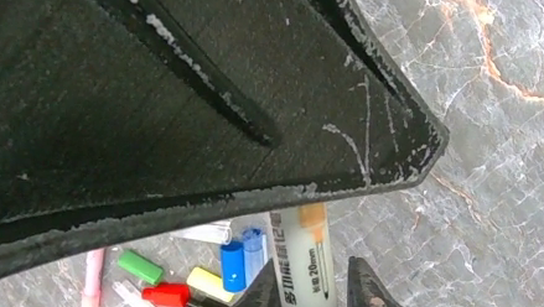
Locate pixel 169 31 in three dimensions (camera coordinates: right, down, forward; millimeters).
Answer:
(-13, -15, 71)

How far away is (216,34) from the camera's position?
74mm

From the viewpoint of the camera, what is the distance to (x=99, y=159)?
6.9 cm

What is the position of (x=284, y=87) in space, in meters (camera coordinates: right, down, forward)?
(0.002, -0.010, 0.081)

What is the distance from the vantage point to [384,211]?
0.30 metres

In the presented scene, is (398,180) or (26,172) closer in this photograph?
(26,172)

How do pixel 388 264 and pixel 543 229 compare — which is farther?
pixel 388 264

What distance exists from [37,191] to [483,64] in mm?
237

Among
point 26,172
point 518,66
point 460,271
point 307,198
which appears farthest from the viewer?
point 460,271

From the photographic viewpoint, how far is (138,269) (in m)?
0.38

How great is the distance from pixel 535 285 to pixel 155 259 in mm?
249

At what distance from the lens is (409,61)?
270mm

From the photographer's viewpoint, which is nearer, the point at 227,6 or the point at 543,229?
the point at 227,6

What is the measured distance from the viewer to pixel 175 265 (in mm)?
375

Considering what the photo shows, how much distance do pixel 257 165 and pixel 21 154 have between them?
31 millimetres

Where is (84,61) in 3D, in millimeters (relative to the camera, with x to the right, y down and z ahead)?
(-22, -11, 67)

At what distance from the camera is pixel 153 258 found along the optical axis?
38.0cm

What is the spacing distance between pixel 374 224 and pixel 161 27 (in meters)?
0.25

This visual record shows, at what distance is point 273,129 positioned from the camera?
81mm

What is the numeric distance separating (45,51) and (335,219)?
0.26m

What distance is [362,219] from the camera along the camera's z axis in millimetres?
308

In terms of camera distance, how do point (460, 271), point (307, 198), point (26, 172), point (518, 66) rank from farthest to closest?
point (460, 271) > point (518, 66) > point (307, 198) > point (26, 172)
